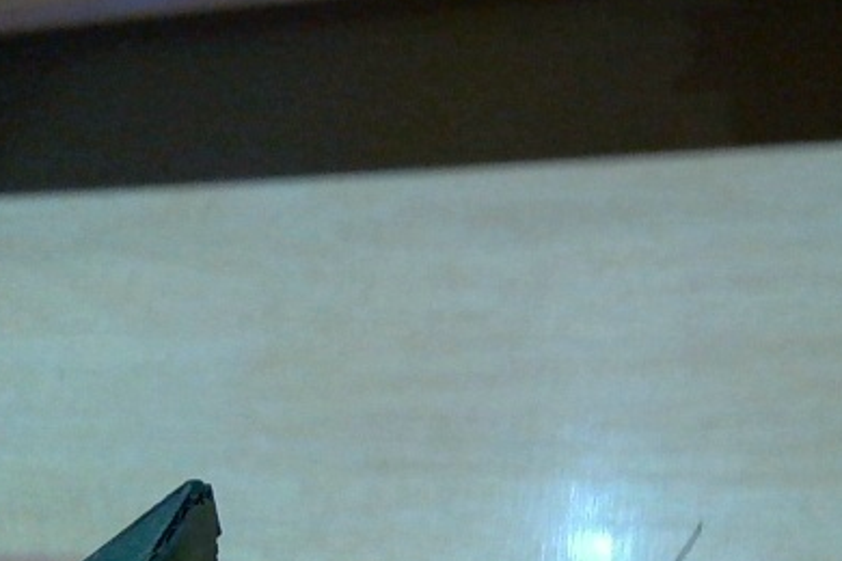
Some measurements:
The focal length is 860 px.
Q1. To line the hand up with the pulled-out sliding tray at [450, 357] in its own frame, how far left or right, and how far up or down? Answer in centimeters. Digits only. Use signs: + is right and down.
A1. -1.7, 3.2

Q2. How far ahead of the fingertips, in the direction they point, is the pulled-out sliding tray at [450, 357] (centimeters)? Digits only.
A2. 8.5

